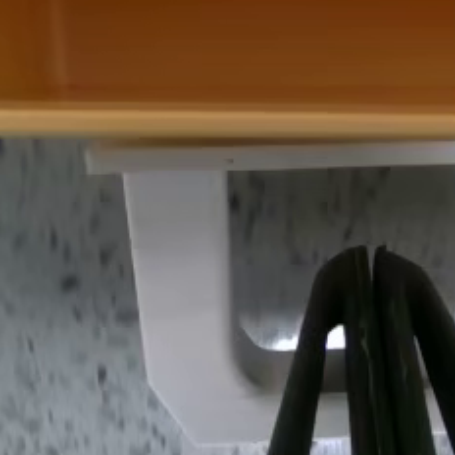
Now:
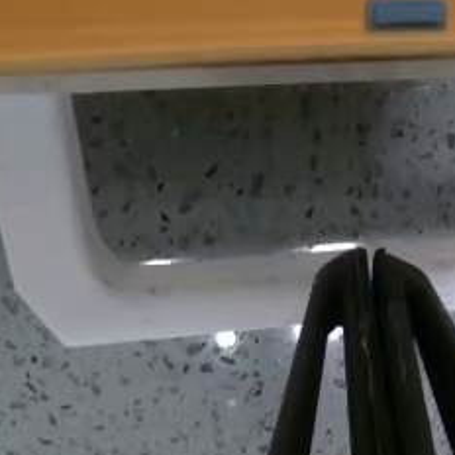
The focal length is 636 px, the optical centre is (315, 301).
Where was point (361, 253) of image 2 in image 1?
on the gripper
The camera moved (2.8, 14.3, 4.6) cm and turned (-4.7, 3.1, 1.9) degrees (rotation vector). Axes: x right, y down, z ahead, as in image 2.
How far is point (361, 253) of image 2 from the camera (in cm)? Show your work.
Match in image 1: it moves with the camera, so can't triangulate
Estimated depth ≈ 12.6 cm
